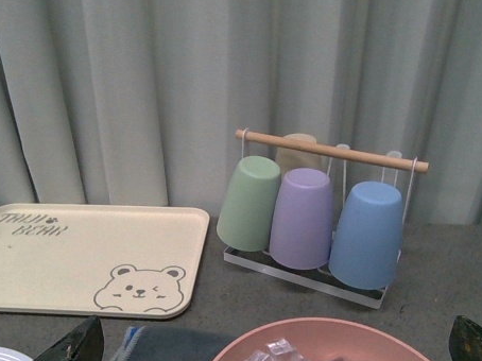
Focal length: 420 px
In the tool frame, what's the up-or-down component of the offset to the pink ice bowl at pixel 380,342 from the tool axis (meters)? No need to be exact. A correction of 0.19 metres down.
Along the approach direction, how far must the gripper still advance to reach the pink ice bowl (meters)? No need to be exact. The pink ice bowl is 0.18 metres ahead.
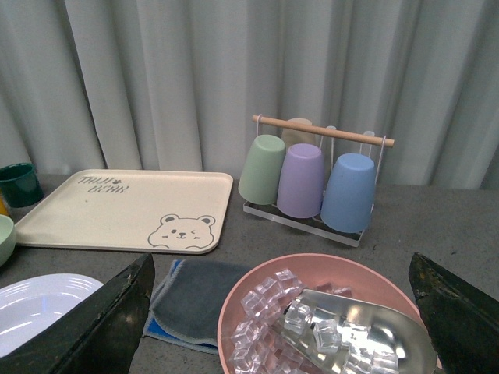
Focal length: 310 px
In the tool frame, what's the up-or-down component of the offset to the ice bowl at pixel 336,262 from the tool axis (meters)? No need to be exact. A correction of 0.19 metres down.
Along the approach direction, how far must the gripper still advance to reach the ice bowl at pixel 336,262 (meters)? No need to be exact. The ice bowl at pixel 336,262 is 0.20 metres ahead.
